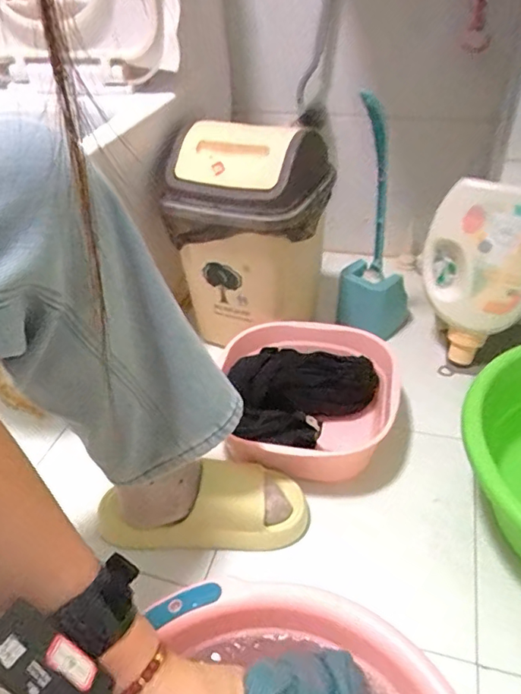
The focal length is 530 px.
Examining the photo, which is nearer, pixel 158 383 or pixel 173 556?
pixel 158 383

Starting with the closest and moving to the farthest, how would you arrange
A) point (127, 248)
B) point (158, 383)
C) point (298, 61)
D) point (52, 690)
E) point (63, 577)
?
point (52, 690) → point (63, 577) → point (127, 248) → point (158, 383) → point (298, 61)

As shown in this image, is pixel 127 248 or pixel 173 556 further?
pixel 173 556

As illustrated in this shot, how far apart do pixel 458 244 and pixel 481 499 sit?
38.2 centimetres

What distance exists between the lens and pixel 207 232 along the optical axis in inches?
30.88

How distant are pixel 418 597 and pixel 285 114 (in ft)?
3.032

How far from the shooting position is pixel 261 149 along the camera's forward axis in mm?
737

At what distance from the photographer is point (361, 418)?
78.0 centimetres

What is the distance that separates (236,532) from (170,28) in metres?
0.689

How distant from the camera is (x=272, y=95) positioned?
110.0cm

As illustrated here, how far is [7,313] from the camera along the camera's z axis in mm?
373

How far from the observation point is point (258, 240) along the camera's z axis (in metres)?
0.746

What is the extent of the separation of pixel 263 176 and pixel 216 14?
1.602 ft

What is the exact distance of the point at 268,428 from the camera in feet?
2.219

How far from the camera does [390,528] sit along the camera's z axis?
66.7 cm

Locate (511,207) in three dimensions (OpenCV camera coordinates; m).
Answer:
(0.352, -0.196, 0.740)

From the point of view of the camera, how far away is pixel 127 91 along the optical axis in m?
0.815

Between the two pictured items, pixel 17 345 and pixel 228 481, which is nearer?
pixel 17 345

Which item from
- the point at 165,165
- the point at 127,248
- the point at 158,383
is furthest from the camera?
the point at 165,165

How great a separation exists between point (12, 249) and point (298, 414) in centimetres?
43.9

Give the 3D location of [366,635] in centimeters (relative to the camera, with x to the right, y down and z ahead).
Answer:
(9.0, 24.6, 45.0)

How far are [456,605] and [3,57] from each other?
3.346 ft

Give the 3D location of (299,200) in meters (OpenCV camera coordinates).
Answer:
(0.058, -0.218, 0.783)
